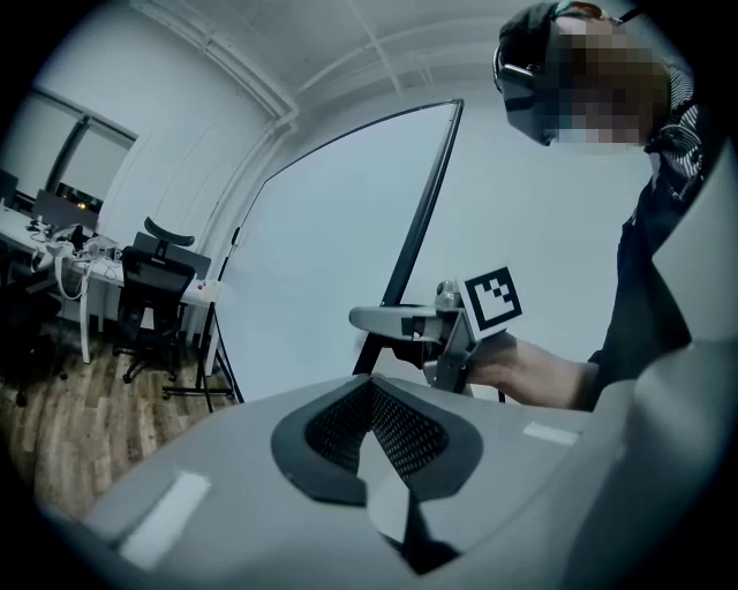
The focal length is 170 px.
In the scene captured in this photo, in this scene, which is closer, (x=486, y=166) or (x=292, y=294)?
(x=292, y=294)

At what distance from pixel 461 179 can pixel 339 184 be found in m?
0.756

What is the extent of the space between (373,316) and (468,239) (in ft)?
2.284

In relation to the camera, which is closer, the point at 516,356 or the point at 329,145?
the point at 516,356

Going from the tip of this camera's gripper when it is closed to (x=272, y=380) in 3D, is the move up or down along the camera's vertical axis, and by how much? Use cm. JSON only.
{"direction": "down", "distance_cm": 12.1}

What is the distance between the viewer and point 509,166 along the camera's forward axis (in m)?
0.630

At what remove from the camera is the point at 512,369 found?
0.160 meters

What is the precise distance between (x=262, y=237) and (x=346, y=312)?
551 mm

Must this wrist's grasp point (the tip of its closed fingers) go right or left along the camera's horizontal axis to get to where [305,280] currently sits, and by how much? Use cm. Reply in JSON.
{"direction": "left", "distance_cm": 13.0}

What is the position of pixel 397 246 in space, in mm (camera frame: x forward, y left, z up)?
(218, -36, 62)

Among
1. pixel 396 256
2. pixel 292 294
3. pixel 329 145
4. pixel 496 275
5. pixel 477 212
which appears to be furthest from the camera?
pixel 477 212

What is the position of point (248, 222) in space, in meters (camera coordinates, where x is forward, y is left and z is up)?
(0.842, 0.692, 0.411)

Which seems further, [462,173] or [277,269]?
[462,173]

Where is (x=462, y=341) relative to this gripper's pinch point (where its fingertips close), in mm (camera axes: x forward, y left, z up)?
(47, -85, 6)

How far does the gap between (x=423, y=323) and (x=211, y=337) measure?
188.8 centimetres

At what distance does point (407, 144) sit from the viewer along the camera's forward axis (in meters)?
0.265

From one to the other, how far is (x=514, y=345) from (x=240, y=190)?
2.438m

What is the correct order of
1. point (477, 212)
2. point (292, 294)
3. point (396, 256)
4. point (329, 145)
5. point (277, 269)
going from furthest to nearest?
point (477, 212), point (329, 145), point (277, 269), point (292, 294), point (396, 256)

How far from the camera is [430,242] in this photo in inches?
29.50

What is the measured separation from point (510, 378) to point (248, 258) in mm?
838

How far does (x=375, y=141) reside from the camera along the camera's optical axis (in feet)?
1.090

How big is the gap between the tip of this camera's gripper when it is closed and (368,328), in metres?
0.081

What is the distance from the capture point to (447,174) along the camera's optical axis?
785 millimetres

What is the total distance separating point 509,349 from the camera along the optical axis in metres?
0.161

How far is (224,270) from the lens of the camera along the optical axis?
0.931 m

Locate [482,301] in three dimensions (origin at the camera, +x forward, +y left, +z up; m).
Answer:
(0.151, -0.109, -0.007)

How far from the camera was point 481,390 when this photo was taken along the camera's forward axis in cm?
51.3
